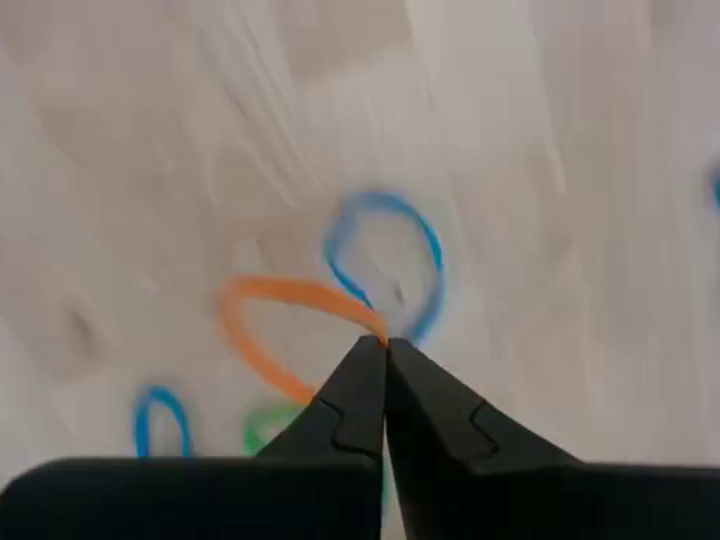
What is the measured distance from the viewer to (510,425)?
68 mm

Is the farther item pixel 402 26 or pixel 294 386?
pixel 294 386

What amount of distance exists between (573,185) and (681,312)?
8.5cm

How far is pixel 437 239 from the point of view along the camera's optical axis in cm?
20.5

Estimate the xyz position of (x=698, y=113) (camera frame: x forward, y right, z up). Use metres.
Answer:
(0.209, 0.142, 0.066)

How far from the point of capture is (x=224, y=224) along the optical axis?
0.191 meters

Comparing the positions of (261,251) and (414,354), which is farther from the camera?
(261,251)

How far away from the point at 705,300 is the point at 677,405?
0.178ft

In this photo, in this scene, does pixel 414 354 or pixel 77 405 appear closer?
pixel 414 354

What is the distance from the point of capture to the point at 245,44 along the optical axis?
177 mm

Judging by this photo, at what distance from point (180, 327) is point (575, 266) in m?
0.172

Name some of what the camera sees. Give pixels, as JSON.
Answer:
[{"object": "orange band", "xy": [288, 323]}]

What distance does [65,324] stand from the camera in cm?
19.0

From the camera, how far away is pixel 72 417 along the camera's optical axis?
199 millimetres

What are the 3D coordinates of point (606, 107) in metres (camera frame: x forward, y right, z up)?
(0.203, 0.101, 0.067)

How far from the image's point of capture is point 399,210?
0.656ft

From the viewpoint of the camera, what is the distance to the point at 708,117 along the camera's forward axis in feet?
0.691

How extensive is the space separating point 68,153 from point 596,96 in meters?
0.208
